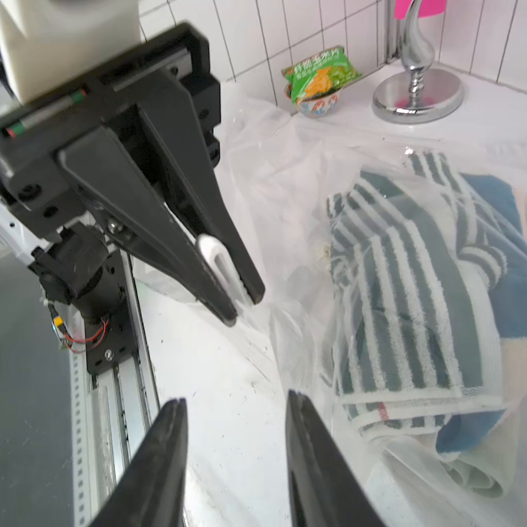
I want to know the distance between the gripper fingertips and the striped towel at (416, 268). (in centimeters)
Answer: 24.5 cm
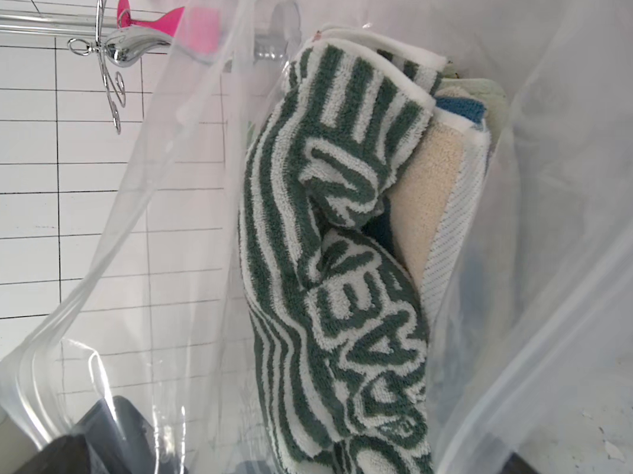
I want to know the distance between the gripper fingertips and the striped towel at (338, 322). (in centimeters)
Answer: 12.1 cm
